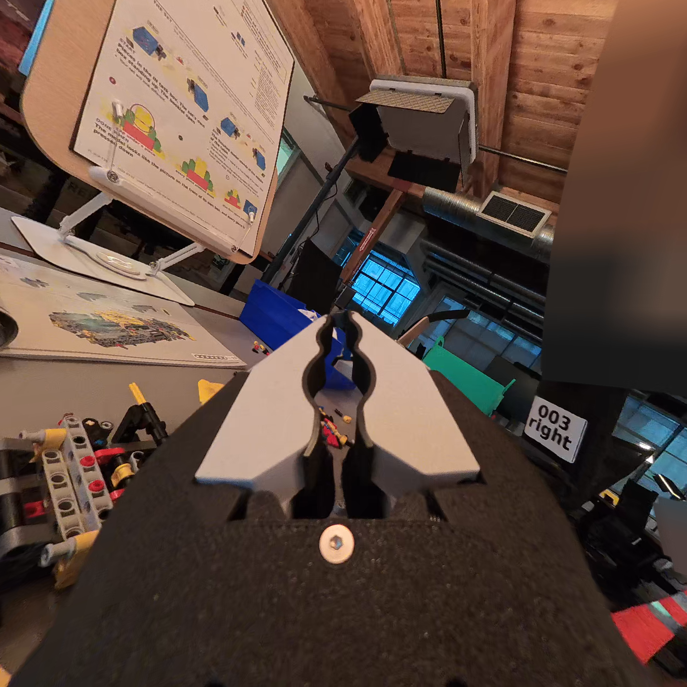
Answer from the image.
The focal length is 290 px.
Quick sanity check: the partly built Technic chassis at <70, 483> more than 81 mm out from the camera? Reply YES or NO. YES.
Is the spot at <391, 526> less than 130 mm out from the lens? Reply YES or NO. YES.
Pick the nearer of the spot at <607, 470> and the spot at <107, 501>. The spot at <107, 501>.
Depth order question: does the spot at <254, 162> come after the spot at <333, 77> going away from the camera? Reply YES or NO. NO.
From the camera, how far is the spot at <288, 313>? 594 mm.
